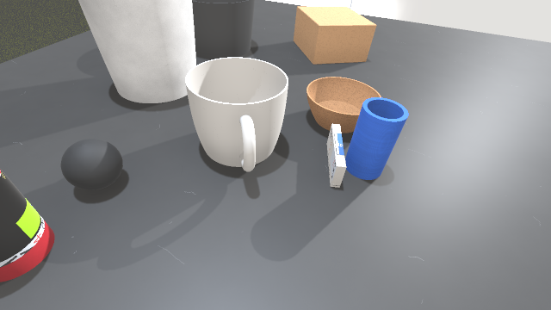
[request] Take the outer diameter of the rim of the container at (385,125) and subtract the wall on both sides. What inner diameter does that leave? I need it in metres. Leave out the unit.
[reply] 0.031
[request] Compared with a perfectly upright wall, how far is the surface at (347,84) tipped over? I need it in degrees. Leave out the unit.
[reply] 16
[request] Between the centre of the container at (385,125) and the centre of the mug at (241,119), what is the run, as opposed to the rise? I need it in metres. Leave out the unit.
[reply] 0.131
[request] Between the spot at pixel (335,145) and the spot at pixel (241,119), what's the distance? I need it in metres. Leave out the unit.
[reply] 0.095
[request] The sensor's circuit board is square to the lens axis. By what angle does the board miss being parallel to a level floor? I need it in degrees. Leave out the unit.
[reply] 48
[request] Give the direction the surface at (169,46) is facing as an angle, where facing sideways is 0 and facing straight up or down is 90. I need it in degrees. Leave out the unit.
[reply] 3
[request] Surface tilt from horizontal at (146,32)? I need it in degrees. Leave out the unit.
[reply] 87
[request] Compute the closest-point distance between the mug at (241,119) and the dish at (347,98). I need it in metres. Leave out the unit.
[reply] 0.041
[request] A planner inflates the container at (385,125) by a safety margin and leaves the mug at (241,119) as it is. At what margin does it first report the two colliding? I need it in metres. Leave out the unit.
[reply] 0.067
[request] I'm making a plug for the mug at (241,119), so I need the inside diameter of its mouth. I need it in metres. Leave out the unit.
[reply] 0.088
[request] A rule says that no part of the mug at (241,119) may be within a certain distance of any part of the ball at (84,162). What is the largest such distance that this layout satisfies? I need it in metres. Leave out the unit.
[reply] 0.067
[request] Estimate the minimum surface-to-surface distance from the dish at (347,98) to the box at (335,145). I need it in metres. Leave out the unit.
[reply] 0.010
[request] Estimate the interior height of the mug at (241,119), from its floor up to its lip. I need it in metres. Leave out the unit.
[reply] 0.069
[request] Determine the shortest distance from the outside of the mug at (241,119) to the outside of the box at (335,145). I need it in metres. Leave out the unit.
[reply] 0.051
